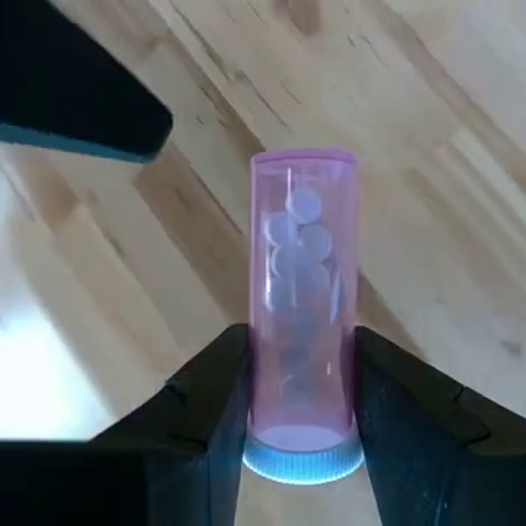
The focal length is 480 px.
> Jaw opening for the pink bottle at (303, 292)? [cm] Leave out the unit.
2.2
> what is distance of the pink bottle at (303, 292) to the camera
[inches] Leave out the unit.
3.8
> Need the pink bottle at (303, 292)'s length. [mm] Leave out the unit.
68
